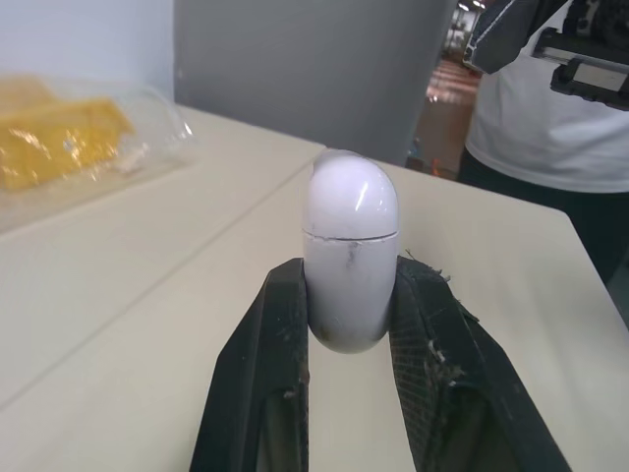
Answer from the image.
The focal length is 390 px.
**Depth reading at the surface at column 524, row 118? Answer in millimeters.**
691 millimeters.

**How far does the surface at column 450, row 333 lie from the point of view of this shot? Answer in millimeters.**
Maybe 64 millimeters.

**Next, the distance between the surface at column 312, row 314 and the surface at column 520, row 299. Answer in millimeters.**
I'd say 342 millimeters.

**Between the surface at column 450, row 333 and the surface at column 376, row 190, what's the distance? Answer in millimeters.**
Just about 29 millimeters.

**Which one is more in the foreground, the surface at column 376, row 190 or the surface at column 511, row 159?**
The surface at column 376, row 190 is closer.

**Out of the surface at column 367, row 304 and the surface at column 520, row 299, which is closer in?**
The nearer one is the surface at column 367, row 304.

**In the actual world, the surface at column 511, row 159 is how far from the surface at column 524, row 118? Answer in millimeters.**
Somewhere around 86 millimeters.

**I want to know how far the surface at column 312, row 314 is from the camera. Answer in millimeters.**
Around 82 millimeters.

